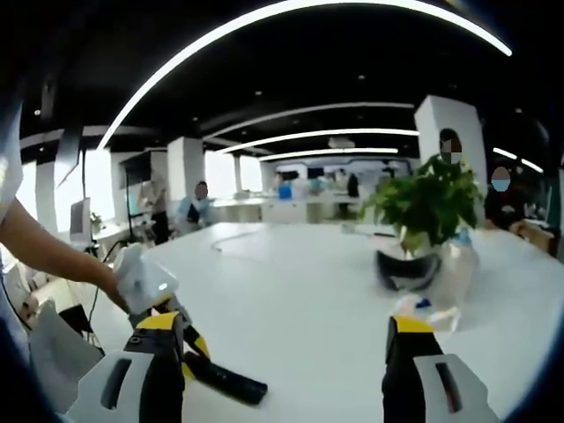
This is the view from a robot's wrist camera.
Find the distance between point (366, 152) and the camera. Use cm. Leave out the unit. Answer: 392
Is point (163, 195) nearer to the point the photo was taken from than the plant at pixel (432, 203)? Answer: No.
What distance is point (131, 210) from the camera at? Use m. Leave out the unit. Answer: 1.47
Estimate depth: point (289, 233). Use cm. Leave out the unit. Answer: 98
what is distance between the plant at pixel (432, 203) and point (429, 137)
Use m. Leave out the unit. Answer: 2.69
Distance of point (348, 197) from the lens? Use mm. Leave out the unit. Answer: 2876
